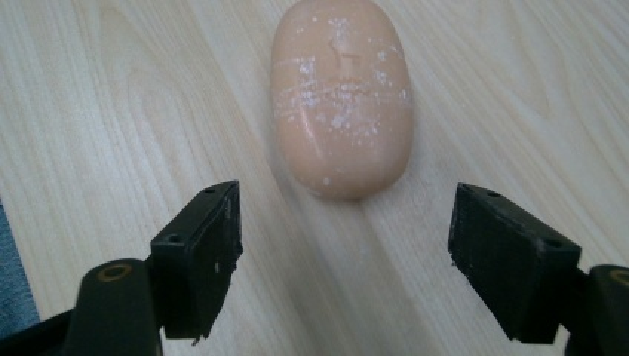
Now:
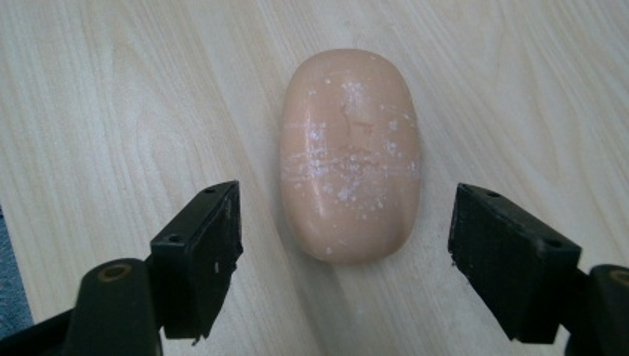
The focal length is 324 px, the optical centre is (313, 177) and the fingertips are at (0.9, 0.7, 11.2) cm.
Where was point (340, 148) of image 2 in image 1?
[331, 79]
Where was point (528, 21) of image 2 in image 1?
out of view
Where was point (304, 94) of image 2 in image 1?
[292, 32]
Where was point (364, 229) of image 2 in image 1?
[360, 154]
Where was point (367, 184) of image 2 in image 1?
[359, 111]
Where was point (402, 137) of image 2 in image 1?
[391, 67]
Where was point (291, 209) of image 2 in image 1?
[286, 144]
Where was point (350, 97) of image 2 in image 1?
[337, 31]
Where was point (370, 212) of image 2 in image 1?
[364, 138]
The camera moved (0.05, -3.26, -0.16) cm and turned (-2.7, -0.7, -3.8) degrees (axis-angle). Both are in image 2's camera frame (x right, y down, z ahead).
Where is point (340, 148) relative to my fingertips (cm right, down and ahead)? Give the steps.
Match in image 1: (331, 79)
Lens distortion: small
Without the rotation = (331, 79) rotated by (2.7, 0.7, 3.8) degrees = (342, 64)
Parallax in y = 64 - 148 = -84 px
Pixels from centre = 64 - 177 = -113 px
Depth = (focal length * move down - pixels from centre * move ahead) / parallax = (324 * (-3.26) - (-113) * (-0.16)) / (-84) = (-1056.24 - 18.08) / (-84) = -1074.32 / (-84) = 12.8 cm
Right of the camera = (x - centre x) * depth / focal length = (340 - 313) * 12.8 / 324 = 1.1 cm
Down from the camera = (y - centre y) * depth / focal length = (148 - 177) * 12.8 / 324 = -1.1 cm
Offset = (right, down, depth) - fingertips = (1.1, -1.1, 12.8) - (0.9, 0.7, 11.2) = (0.2, -1.8, 1.6) cm
Between the fingers? no
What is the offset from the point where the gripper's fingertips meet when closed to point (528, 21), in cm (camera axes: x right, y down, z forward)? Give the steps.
Match in image 1: out of view, so can't triangulate
Depth by eye: about 17.1 cm
Right of the camera: about 11.5 cm
Down from the camera: about -8.4 cm
Offset = (right, down, depth) - fingertips = (11.5, -8.4, 17.1) - (0.9, 0.7, 11.2) = (10.6, -9.1, 5.9) cm
Between the fingers? no
